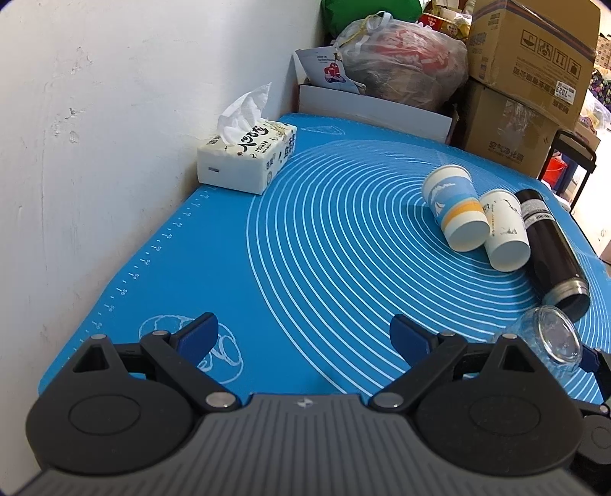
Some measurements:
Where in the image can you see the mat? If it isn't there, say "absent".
[267, 267]
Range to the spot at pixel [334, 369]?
Relative to the camera, the spot at pixel [334, 369] sits at a depth of 0.180 metres.
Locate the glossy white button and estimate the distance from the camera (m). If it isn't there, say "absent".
absent
